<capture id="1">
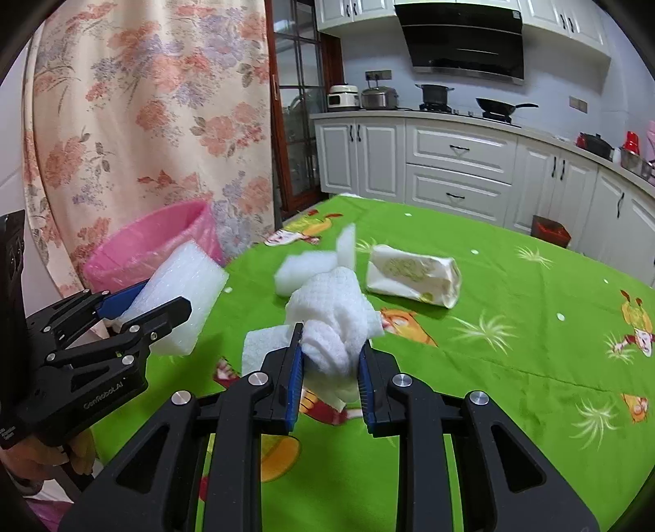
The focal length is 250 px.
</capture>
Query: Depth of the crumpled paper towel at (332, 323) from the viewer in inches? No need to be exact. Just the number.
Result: 4
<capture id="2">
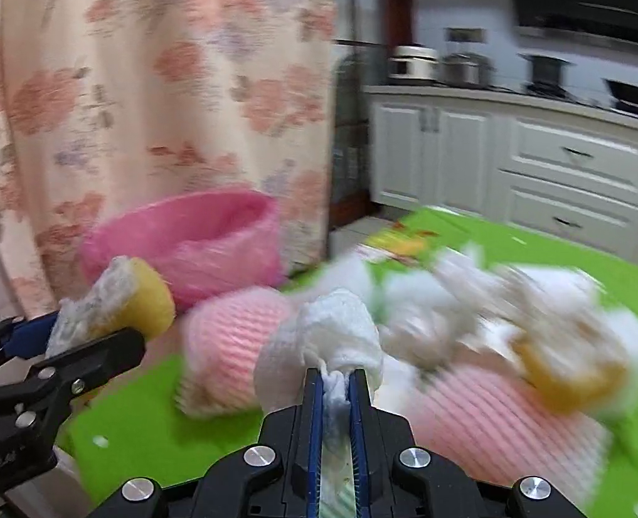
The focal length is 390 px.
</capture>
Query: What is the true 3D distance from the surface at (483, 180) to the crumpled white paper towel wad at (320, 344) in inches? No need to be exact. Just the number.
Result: 72
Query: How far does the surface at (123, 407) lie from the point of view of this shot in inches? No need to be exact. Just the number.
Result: 11
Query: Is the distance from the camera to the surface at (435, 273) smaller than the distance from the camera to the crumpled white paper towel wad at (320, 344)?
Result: No
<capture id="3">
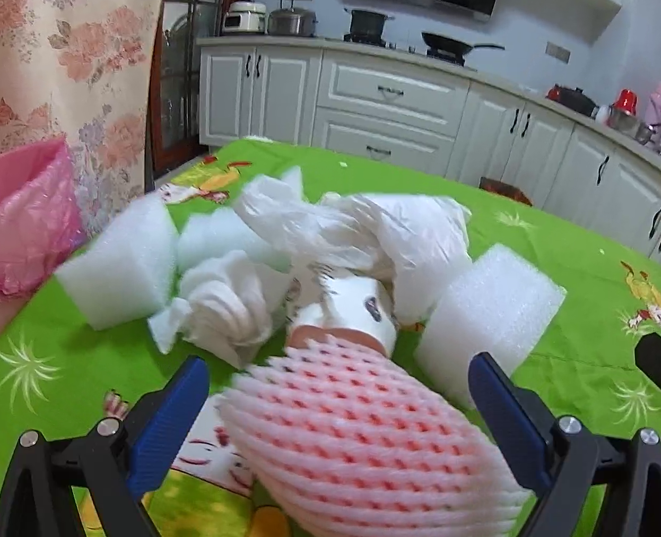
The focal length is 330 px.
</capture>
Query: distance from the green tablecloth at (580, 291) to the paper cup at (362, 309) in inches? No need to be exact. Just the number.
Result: 11
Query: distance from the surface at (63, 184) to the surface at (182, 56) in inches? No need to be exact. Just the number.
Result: 80
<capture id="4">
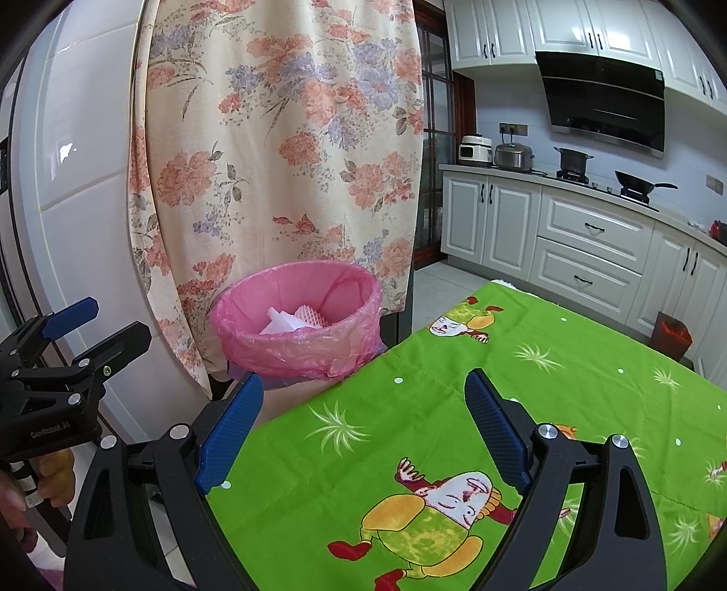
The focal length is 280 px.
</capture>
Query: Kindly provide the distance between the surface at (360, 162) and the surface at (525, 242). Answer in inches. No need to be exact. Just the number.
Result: 55
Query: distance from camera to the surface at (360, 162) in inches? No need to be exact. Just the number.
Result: 23
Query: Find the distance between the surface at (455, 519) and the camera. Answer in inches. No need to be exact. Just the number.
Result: 7
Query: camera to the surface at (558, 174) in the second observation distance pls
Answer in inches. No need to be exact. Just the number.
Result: 57
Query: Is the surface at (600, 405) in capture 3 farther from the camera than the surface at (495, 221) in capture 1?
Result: No
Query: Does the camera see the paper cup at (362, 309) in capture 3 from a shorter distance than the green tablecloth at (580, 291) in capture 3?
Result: Yes
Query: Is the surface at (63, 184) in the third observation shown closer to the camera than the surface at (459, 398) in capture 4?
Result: Yes
